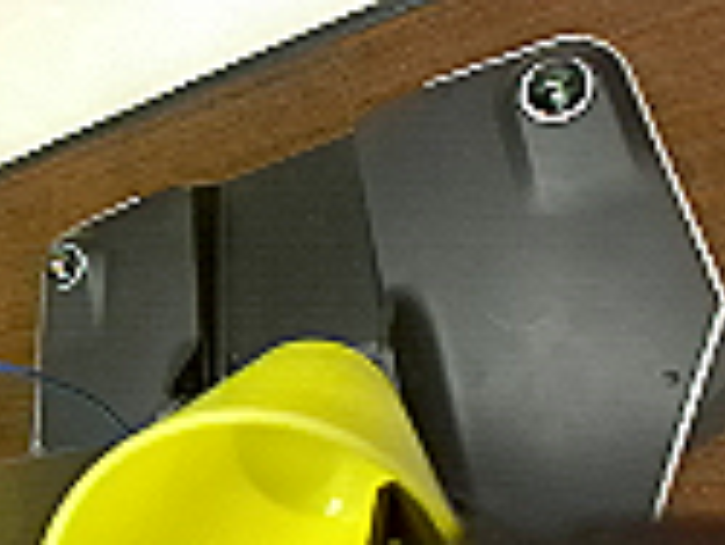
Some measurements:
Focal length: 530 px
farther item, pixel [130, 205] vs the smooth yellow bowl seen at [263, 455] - Pixel [130, 205]
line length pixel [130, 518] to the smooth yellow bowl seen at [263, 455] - 5 cm
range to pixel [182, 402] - 46 cm
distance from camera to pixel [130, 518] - 12 cm
